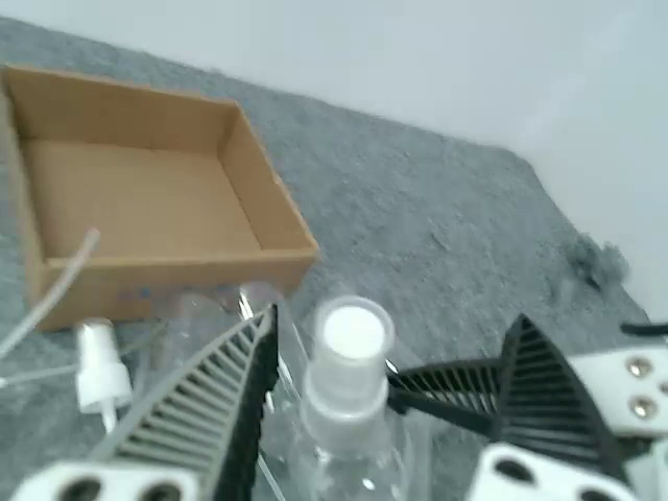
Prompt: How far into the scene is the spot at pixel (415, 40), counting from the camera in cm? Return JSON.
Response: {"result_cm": 63.2}

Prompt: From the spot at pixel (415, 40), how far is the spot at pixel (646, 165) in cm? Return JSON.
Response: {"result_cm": 39.9}

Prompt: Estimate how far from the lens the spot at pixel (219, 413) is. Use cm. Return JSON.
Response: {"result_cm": 9.0}

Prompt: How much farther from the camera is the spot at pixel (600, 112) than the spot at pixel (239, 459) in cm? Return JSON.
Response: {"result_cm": 68.8}

